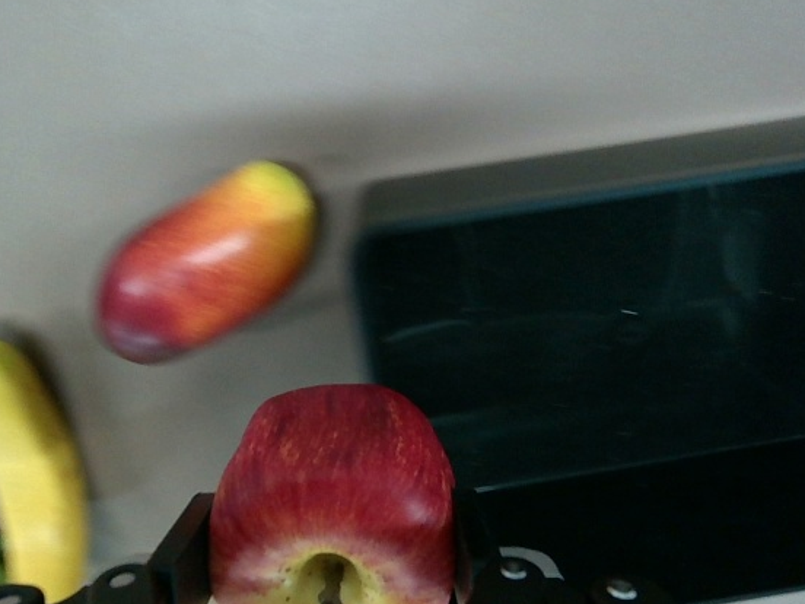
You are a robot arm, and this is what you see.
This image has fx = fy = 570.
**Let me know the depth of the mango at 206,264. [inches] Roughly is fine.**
approx. 10 in

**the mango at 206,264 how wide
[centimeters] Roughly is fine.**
approx. 6 cm

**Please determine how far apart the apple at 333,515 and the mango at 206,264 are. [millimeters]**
approx. 148 mm

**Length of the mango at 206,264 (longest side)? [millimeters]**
approx. 119 mm

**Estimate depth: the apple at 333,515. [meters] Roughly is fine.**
approx. 0.13 m

